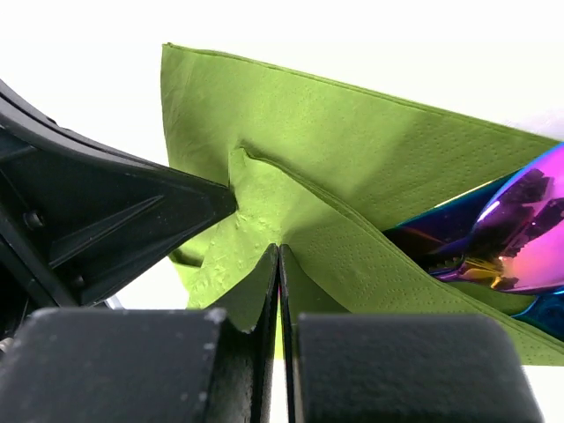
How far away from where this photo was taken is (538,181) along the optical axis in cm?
9.4

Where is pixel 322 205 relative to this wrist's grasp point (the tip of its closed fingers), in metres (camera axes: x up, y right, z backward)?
(0.020, 0.018, 0.015)

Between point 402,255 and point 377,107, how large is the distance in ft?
0.172

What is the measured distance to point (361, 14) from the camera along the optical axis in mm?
113

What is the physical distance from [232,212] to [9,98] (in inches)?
3.84

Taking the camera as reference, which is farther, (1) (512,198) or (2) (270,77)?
(2) (270,77)

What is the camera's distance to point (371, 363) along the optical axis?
3.0cm

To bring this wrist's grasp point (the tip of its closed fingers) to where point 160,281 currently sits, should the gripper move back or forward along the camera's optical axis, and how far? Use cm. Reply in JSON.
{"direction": "forward", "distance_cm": 9.5}

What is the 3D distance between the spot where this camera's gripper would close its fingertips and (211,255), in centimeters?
4.5

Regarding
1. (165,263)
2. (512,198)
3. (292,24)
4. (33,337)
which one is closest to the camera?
(33,337)

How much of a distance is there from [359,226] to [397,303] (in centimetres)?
3.2

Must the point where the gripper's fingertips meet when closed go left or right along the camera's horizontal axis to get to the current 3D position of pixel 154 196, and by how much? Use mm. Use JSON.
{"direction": "left", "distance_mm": 52}

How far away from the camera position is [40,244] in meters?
0.123

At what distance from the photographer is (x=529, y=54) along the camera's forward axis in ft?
0.296

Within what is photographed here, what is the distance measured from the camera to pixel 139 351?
3.1cm

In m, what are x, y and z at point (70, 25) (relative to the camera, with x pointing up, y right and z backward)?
(0.123, -0.141, -0.227)

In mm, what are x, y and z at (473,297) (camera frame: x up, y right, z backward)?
(-29, 63, -114)

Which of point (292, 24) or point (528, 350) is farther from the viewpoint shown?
point (292, 24)

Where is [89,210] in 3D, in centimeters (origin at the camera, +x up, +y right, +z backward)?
(0.0, -7.6, -13.4)

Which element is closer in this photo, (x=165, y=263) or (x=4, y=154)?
(x=4, y=154)

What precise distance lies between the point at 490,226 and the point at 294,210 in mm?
70

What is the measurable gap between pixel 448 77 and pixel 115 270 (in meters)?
0.144

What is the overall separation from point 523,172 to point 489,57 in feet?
0.110

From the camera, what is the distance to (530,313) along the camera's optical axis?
105 millimetres

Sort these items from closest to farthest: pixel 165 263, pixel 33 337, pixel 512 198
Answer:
pixel 33 337 → pixel 512 198 → pixel 165 263

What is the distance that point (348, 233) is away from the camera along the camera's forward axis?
0.434 ft

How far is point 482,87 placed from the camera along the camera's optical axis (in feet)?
0.323
